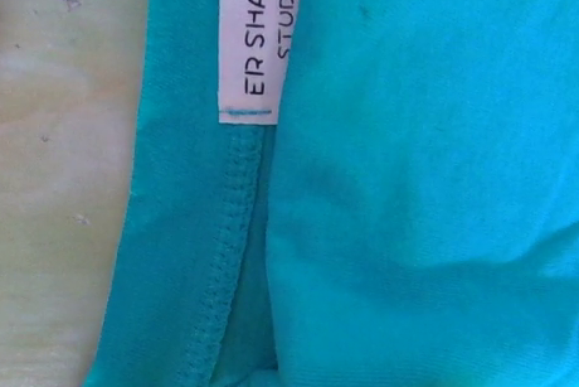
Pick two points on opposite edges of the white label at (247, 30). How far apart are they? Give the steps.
Actual size: about 1.3 cm
Edges: (219, 30), (292, 31)
Size in the image = sqrt((292 - 219)^2 + (31 - 30)^2) = 73 px
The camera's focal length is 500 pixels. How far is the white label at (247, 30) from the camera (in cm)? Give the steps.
Distance from the camera = focal length * actual size / size in the image = 500 * 1.3 / 73 = 8.9 cm
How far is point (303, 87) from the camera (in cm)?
9.1
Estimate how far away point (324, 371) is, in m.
0.088
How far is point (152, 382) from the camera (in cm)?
9.5
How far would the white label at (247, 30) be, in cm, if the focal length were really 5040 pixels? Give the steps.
Distance from the camera = focal length * actual size / size in the image = 5040 * 1.3 / 73 = 89.8 cm
